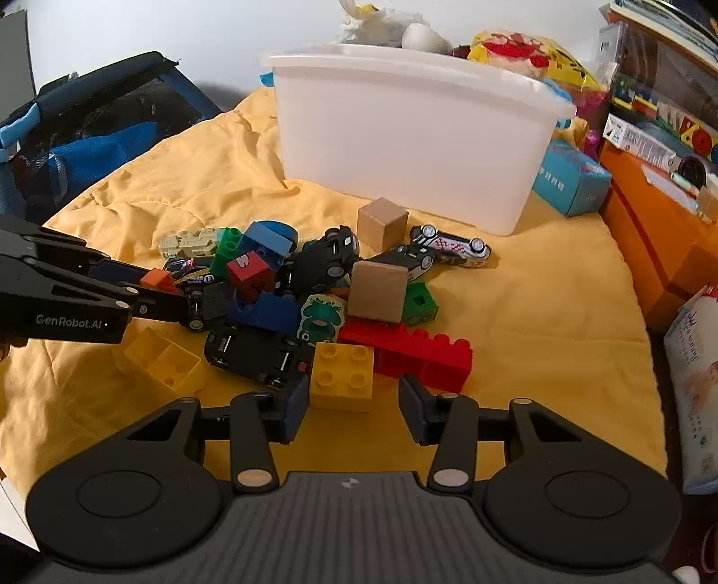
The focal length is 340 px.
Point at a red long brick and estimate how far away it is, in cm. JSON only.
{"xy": [413, 355], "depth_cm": 17.2}
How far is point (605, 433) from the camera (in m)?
0.15
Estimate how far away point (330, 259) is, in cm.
19.0
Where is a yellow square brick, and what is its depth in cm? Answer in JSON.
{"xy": [343, 375], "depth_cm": 16.7}
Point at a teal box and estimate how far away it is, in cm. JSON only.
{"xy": [570, 178], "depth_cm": 31.6}
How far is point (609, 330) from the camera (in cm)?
21.0
